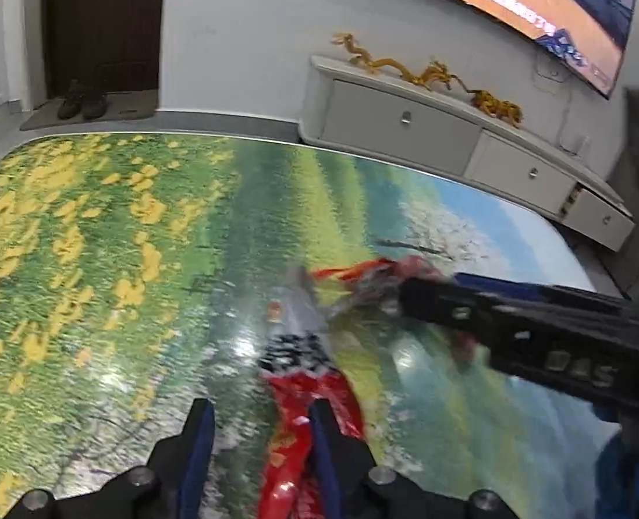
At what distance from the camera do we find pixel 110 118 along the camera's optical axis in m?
1.422

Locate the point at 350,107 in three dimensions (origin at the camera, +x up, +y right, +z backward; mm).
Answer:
(507, 115, -1119)

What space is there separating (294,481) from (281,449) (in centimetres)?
1.4

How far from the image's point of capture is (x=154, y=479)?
63 mm

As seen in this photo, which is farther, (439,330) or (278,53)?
(278,53)

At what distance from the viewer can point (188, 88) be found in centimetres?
129.9

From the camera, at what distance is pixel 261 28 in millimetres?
1157

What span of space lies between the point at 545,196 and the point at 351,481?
1.685 m

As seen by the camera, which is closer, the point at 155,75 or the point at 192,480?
the point at 192,480

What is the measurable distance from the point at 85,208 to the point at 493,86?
64.47 inches

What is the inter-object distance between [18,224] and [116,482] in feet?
0.643

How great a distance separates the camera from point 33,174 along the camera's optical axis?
21.0 cm

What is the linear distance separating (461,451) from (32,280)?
0.224 metres

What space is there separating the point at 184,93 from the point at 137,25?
0.766 metres

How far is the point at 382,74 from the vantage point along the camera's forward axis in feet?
3.871

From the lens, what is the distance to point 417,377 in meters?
0.155

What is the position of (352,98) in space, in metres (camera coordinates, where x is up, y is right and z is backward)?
(0.535, 0.125, -1.096)

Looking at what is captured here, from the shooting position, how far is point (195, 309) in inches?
6.03

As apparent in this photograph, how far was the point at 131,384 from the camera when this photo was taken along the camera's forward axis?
11.8 cm

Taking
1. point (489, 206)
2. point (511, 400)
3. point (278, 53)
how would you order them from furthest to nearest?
1. point (278, 53)
2. point (489, 206)
3. point (511, 400)

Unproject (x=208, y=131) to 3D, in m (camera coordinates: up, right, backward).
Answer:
(0.564, -0.450, -1.413)

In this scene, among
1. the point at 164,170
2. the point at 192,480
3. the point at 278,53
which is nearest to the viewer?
the point at 192,480

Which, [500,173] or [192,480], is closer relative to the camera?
[192,480]
